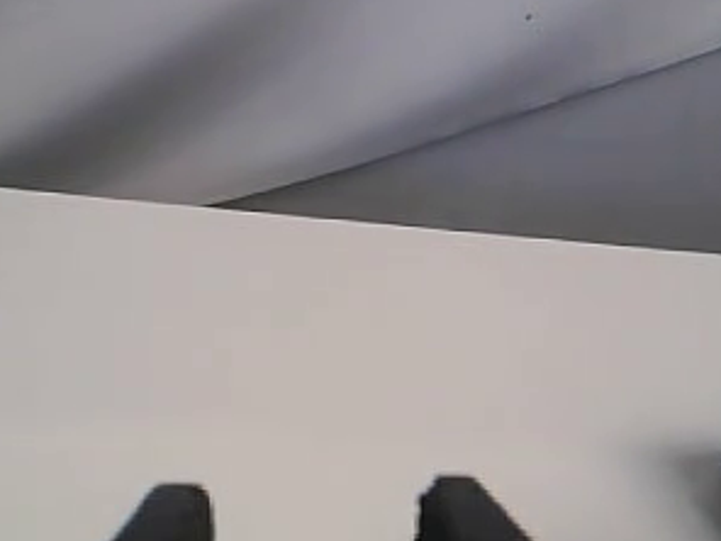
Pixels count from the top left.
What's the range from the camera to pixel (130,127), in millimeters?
970 millimeters

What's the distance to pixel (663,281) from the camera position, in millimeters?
691 millimeters

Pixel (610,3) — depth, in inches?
37.5 inches

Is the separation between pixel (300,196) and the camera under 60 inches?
yep

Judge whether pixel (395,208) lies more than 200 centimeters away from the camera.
nope

